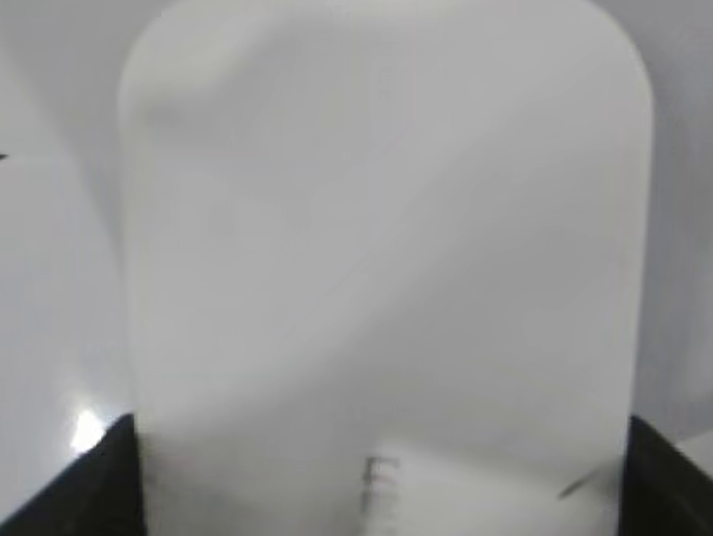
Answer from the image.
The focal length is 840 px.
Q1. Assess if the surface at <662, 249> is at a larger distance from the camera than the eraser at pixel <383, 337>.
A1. Yes

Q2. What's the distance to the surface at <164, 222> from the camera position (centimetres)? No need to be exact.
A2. 10 cm

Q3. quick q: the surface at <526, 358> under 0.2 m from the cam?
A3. Yes

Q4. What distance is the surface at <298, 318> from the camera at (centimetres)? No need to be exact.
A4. 10 cm

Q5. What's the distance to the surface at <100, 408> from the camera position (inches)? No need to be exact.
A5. 6 in

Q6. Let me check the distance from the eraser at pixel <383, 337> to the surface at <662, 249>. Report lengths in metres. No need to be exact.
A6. 0.05 m

